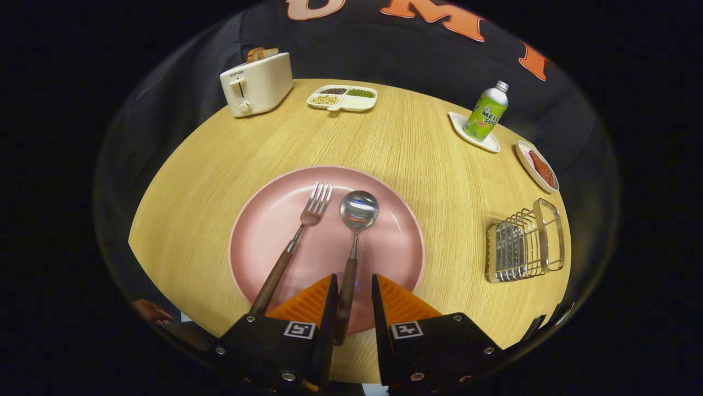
Question: Is the point at (293, 329) further back in the scene than the point at (412, 258)? (Y/N)
Answer: N

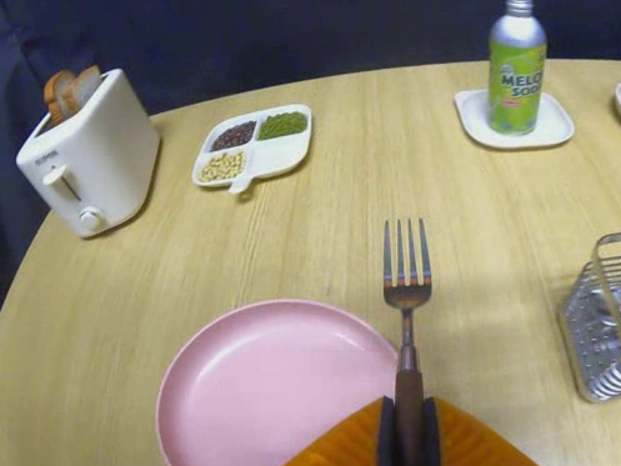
Question: Is the point at (218, 138) further back in the scene than the point at (570, 104)? (Y/N)
Answer: Y

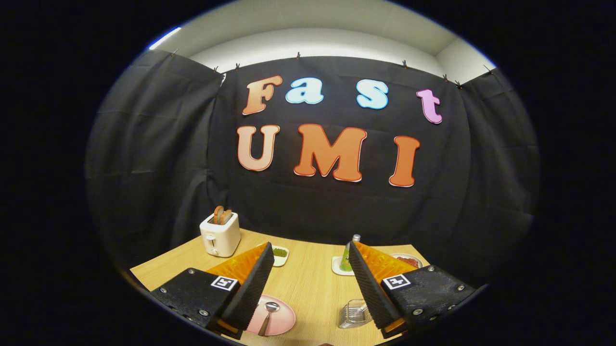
Question: Is the point at (330, 83) further back in the scene than the point at (288, 252)? (Y/N)
Answer: Y

